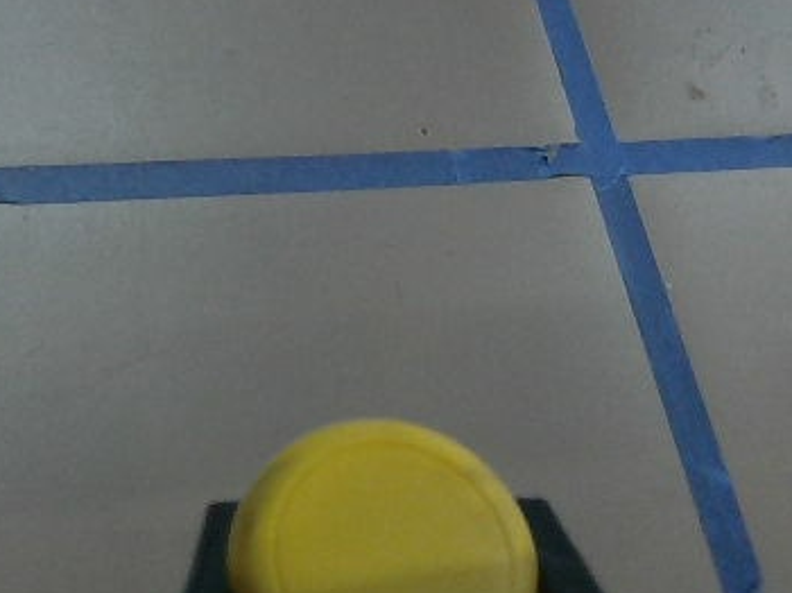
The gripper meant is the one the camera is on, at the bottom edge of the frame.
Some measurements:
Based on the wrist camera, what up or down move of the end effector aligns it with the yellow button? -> 0.5 in up
